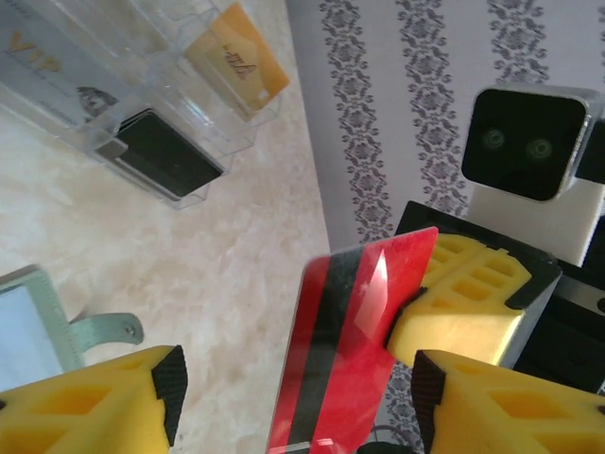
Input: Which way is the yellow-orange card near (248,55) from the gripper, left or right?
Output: Left for the yellow-orange card near (248,55).
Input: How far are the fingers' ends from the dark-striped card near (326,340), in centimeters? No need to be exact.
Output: 1cm in a straight line.
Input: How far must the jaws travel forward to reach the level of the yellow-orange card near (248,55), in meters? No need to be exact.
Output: 0.25m along the approach axis.
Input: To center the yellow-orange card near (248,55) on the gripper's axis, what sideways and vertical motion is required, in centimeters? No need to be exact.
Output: Go 4cm left and 7cm up.
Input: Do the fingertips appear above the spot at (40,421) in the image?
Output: Yes.
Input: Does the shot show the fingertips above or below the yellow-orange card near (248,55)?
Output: In the shot, the fingertips are below the yellow-orange card near (248,55).
